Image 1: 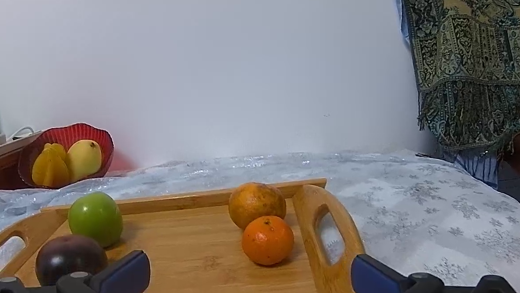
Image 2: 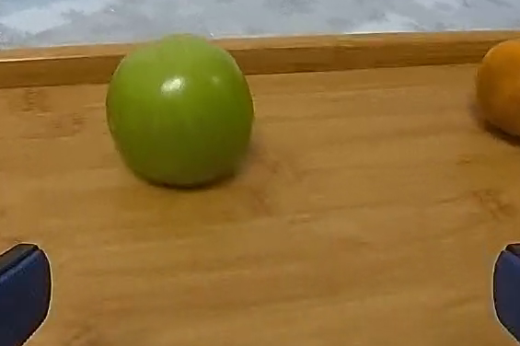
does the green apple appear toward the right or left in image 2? left
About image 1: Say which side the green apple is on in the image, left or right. left
